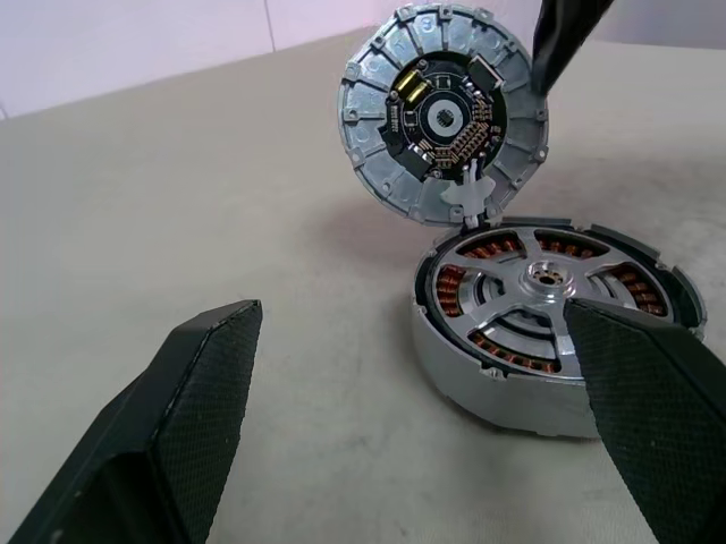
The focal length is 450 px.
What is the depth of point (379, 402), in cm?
15.3
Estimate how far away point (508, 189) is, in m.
0.187
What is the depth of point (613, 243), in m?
0.170
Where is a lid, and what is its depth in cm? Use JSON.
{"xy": [442, 118], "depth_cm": 18.0}
